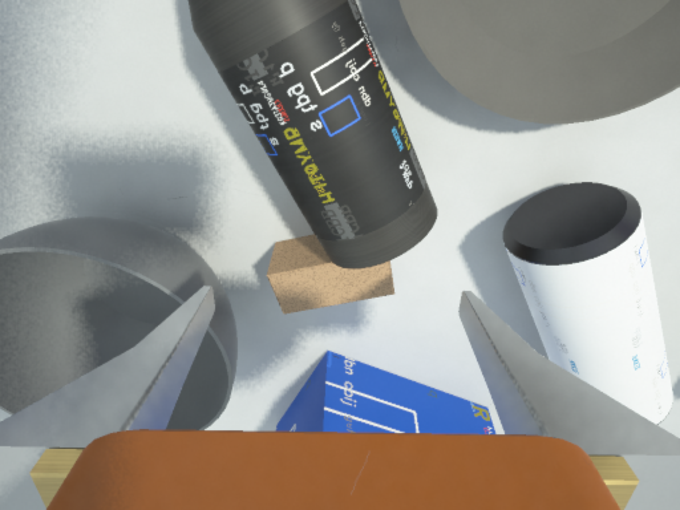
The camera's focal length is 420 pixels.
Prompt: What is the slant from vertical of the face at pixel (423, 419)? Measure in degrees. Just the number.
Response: 0

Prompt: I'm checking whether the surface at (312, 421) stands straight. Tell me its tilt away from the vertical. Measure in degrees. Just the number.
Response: 0

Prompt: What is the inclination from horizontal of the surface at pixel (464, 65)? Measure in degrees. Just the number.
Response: 45

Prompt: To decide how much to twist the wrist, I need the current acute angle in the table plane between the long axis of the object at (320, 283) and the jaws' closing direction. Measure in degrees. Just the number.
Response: 15

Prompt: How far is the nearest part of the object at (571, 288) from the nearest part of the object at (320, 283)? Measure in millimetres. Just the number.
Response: 53

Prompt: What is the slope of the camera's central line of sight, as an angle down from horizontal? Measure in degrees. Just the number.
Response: 56

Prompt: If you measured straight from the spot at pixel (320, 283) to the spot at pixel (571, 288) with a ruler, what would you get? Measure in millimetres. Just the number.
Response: 107

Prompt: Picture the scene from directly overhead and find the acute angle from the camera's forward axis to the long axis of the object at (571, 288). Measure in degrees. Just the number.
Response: 30

